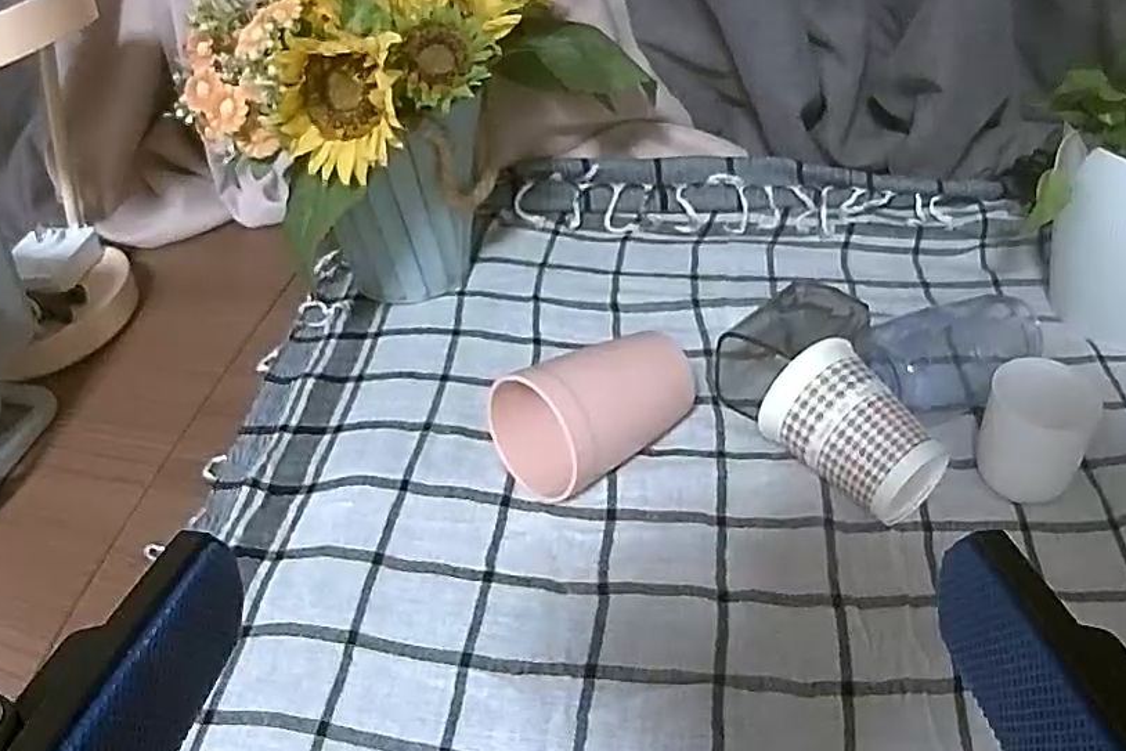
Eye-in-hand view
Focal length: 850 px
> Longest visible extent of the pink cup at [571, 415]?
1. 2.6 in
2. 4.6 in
2
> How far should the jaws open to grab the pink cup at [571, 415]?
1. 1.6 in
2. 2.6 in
2
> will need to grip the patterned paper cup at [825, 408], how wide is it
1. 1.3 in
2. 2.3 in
2
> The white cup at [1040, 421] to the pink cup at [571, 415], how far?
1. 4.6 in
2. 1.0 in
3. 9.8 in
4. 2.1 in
3
